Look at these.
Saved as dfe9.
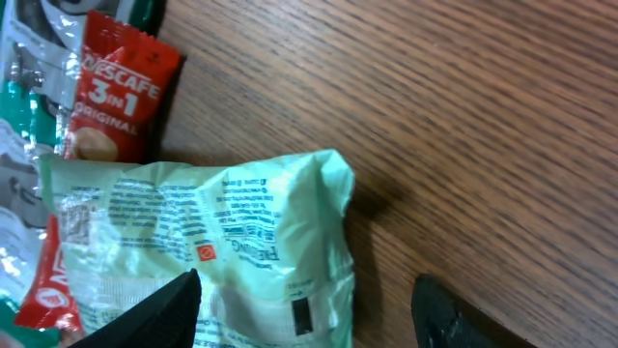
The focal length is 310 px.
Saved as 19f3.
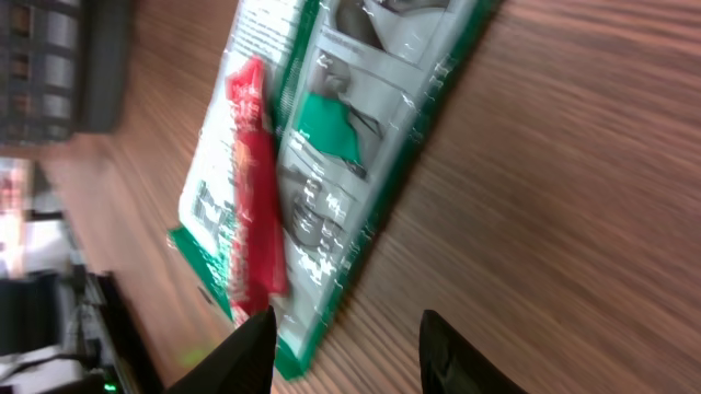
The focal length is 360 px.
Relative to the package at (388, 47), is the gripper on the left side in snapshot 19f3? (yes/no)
yes
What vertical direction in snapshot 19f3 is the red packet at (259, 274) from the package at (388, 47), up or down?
down
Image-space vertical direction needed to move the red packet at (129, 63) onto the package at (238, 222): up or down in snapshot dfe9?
down
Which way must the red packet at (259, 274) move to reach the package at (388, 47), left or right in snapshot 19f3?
right
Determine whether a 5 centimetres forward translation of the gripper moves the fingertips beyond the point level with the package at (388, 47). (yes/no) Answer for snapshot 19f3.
no
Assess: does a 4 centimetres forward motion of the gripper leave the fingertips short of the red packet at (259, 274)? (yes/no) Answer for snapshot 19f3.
yes
